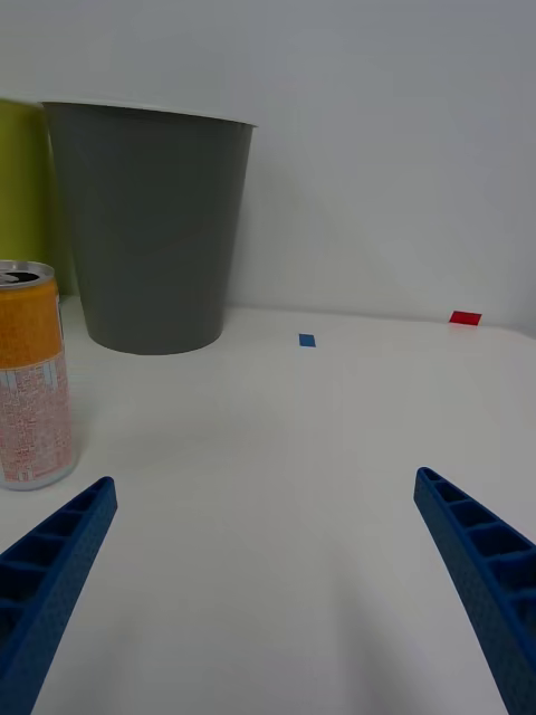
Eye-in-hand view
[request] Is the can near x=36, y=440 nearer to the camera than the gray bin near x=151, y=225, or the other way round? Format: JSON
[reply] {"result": "can"}
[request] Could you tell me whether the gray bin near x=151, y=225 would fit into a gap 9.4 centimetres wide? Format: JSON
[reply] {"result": false}
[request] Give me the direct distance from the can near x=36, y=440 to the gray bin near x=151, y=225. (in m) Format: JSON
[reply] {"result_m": 0.221}
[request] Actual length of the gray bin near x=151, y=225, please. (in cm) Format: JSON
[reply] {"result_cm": 22.8}
